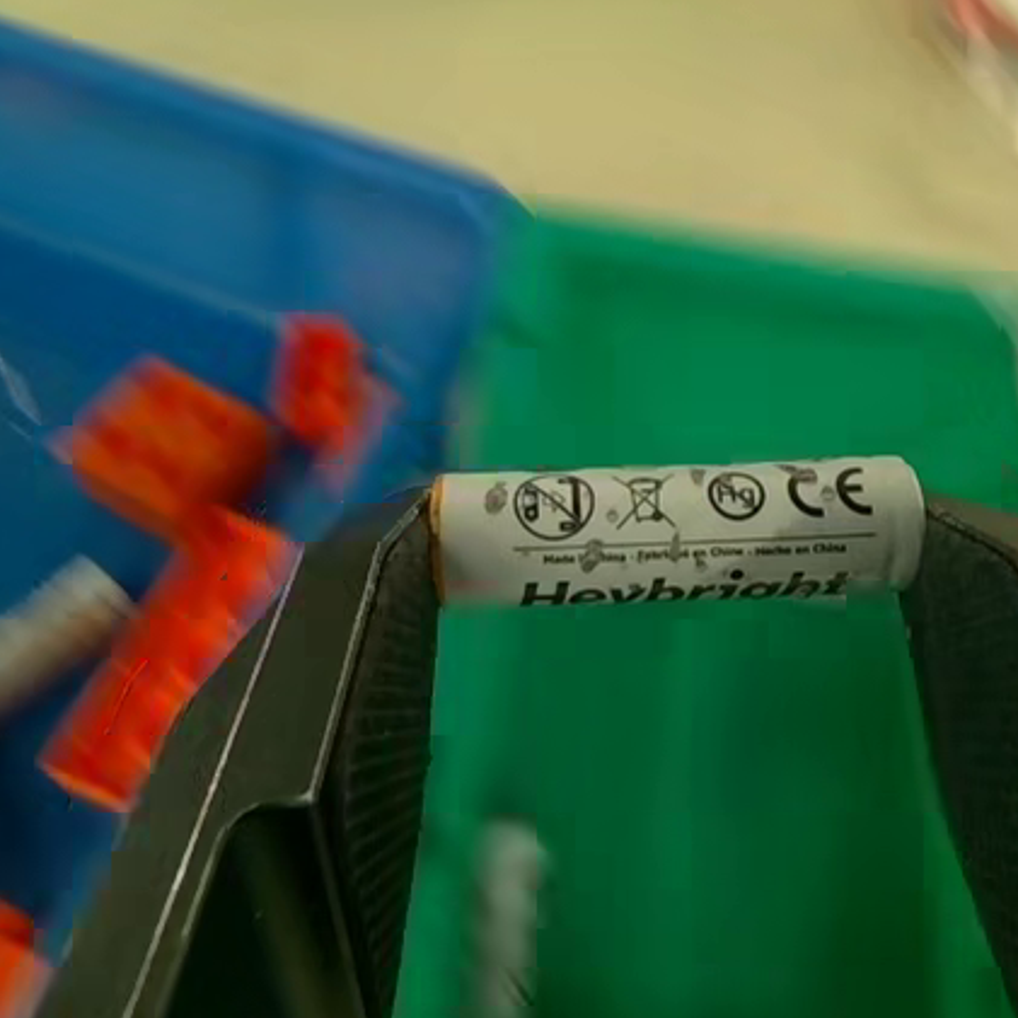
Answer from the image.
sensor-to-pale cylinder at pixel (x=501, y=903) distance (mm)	152
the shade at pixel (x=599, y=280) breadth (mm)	Can't see any shade.
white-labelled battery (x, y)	(x=675, y=533)
